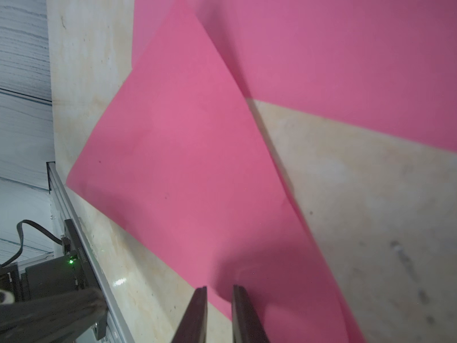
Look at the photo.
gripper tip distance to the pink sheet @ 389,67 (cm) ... 10.0
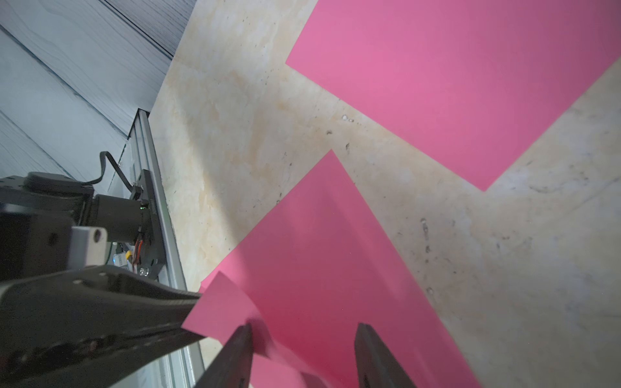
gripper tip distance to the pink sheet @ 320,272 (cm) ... 4.9
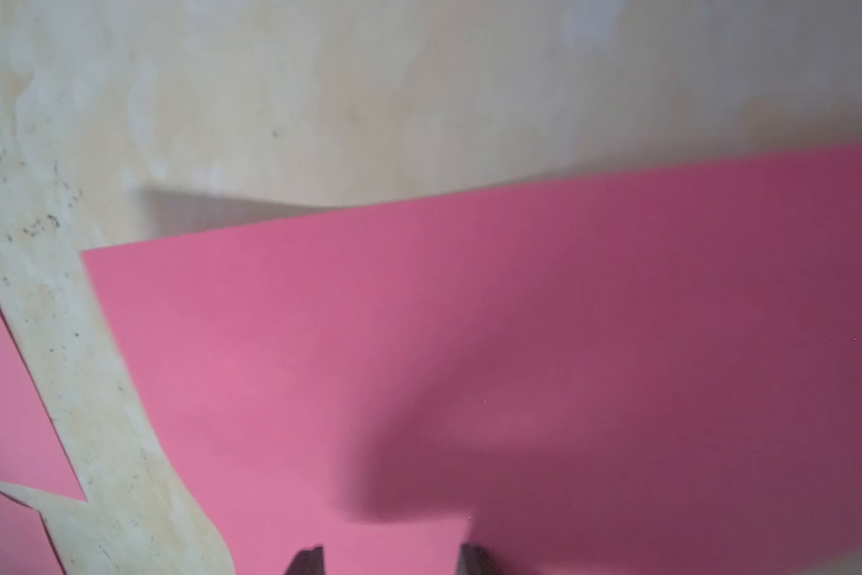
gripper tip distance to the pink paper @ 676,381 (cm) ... 6.4
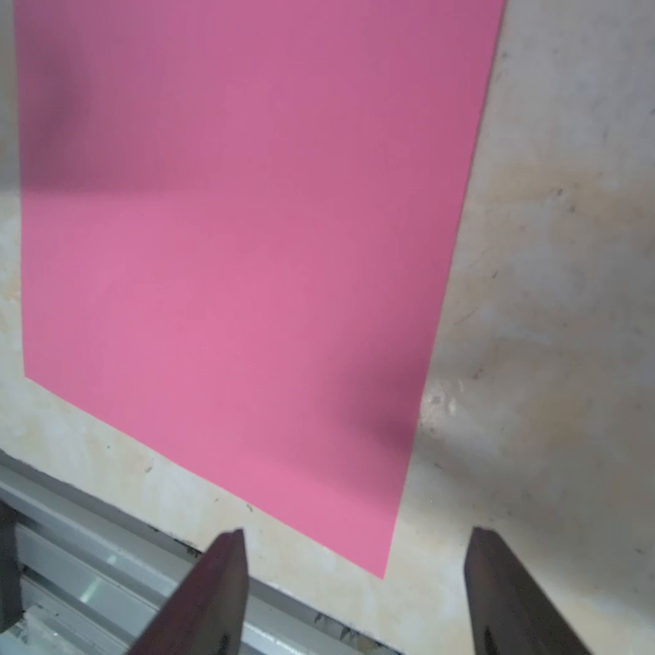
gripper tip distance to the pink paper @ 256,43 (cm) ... 12.4
